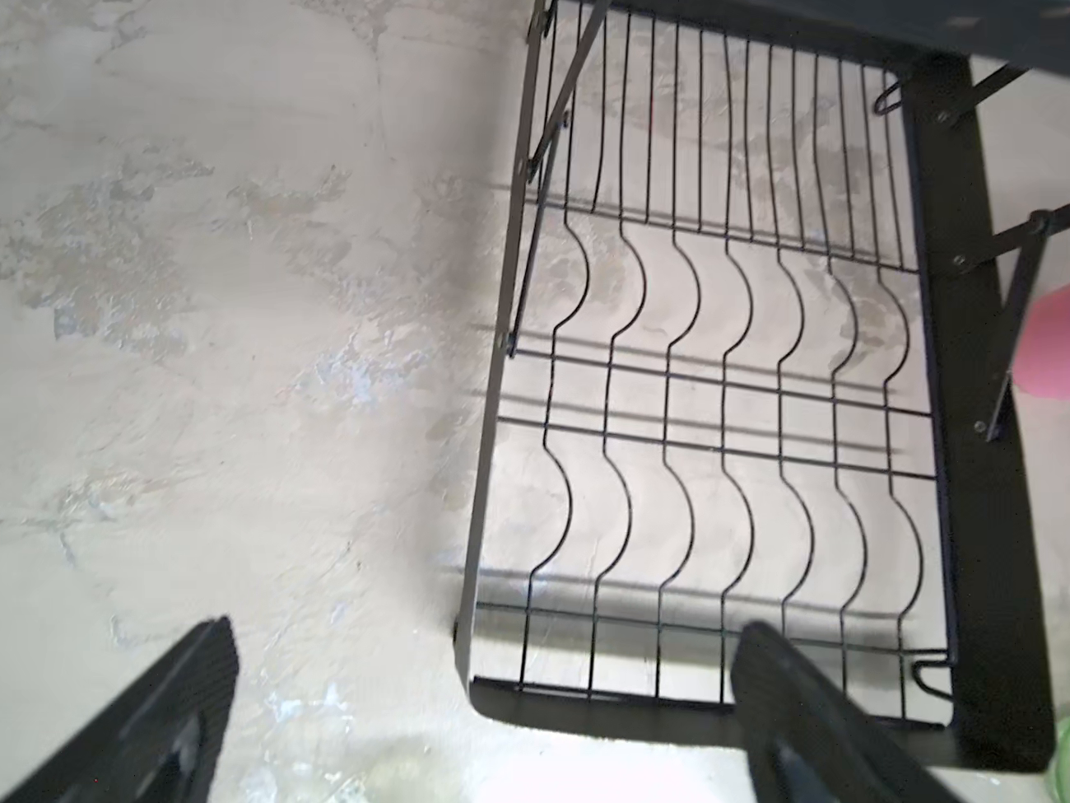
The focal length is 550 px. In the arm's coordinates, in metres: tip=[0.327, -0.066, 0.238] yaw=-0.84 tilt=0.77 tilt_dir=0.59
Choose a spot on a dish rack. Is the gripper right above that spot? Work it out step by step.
Dish rack: pixel (751, 445)
Where the gripper would land: (422, 563)
Error right in the picture ≈ 0.195 m
Error up in the picture ≈ 0.059 m
Picture right, in the arm's axes = (cos(yaw), sin(yaw)) = (cos(-0.84), sin(-0.84)) = (0.667, -0.745)
Picture up, in the arm's axes = (-sin(yaw), cos(yaw)) = (0.745, 0.667)
Move = error right × picture right + error up × picture up = 0.195 × (0.667, -0.745) + 0.059 × (0.745, 0.667) = (0.174, -0.106) m
Target = tip + move = (0.327, -0.066) + (0.174, -0.106) = (0.501, -0.172) m
Distance to move = √(0.174² + (-0.106)²) = 0.204 m
Lined up (within 0.02 m)? 0.204 ≥ 0.02, so no
